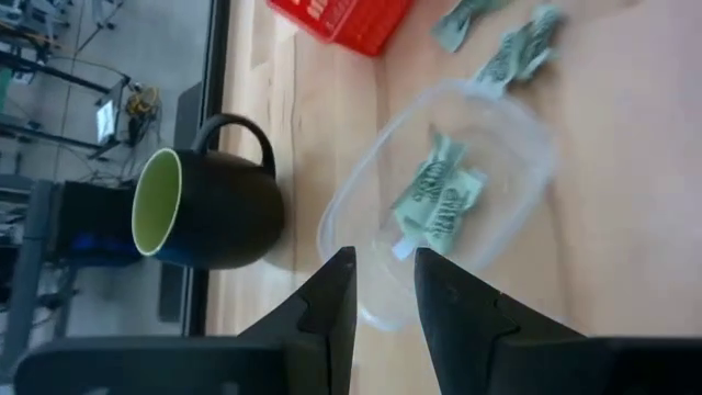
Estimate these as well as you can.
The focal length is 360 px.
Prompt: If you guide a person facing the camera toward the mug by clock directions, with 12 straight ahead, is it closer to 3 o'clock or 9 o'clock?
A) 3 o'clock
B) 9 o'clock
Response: A) 3 o'clock

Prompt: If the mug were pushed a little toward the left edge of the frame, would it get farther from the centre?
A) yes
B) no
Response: A) yes

